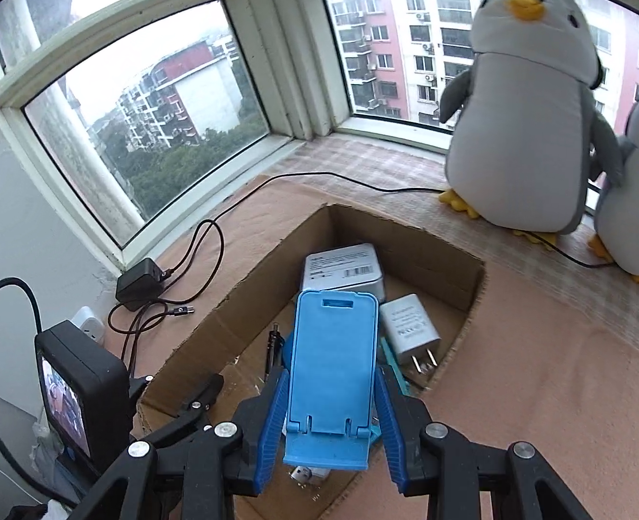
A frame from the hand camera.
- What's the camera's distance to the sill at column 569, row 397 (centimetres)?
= 16.1
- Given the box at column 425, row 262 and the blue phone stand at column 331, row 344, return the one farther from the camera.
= box
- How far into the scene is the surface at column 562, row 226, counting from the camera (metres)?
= 0.242
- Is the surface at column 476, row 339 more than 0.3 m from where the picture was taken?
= no
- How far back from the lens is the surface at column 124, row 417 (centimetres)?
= 10.9
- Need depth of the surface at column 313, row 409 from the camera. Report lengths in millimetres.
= 107
